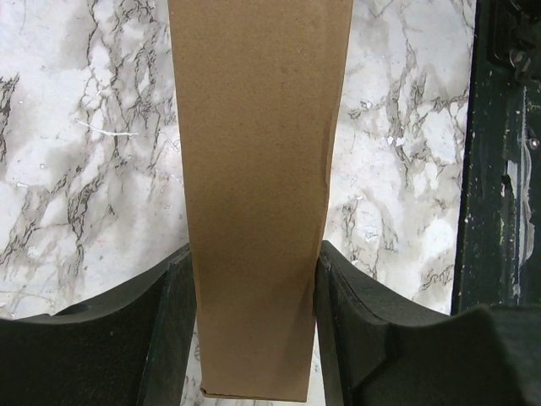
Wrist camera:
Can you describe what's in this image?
Two black gripper fingers are on either side of a brown cardboard box, above a white and grey marble-patterned surface with a dark, scuffed strip along the right.
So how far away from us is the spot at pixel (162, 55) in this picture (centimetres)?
Depth: 26.1 cm.
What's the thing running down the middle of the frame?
It's a plain brown cardboard box.
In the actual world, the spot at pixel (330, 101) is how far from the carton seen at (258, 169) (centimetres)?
approx 3.1 cm
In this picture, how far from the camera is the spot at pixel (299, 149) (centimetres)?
It's 10.7 cm away.
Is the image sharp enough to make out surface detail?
Yes, the veining on the marble-patterned surface is clear enough to see.
